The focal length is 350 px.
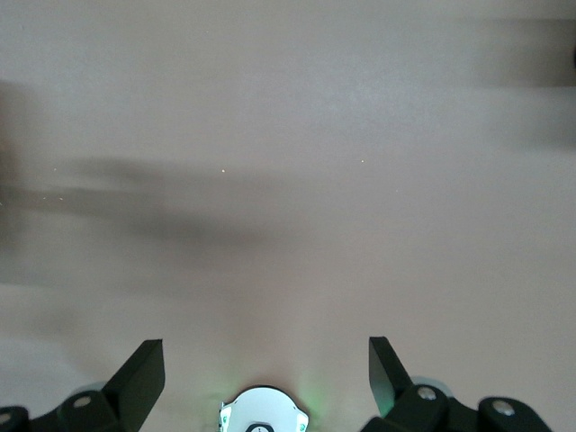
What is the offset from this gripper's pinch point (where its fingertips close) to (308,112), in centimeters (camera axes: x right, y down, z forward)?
(4.2, -23.9, 42.9)

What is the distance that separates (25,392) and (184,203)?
0.594 meters

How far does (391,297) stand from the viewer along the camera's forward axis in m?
0.676

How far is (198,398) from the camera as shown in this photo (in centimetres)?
76.0

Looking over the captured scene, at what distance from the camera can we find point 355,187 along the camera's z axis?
2.044ft

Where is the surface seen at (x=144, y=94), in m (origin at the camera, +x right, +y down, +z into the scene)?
(-0.251, -0.211, 0.597)

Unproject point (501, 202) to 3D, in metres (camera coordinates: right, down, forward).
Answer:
(0.378, -0.026, 0.618)

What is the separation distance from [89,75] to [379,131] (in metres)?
0.506

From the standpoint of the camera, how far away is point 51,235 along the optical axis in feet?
2.207

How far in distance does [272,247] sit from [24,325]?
22.01 inches

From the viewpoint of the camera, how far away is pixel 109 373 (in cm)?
75.4

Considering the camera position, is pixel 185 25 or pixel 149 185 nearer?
pixel 185 25

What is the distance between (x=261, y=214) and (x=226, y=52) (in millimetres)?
282

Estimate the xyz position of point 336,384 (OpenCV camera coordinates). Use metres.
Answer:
(0.097, 0.355, 0.734)

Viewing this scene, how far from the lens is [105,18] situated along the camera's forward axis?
56.7 cm

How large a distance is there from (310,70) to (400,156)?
0.211m

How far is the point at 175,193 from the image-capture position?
641 millimetres

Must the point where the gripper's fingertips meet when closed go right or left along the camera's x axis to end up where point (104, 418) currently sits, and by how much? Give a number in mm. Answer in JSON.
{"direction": "left", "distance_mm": 40}

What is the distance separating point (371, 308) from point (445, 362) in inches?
7.82

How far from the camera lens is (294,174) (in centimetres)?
62.2

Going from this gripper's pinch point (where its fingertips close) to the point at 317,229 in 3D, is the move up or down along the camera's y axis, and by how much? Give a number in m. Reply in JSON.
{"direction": "up", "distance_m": 0.037}

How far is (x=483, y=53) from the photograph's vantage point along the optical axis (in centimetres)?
55.7

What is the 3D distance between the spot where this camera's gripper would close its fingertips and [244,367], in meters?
0.631

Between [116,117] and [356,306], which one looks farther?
[356,306]

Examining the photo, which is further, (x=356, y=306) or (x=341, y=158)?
(x=356, y=306)
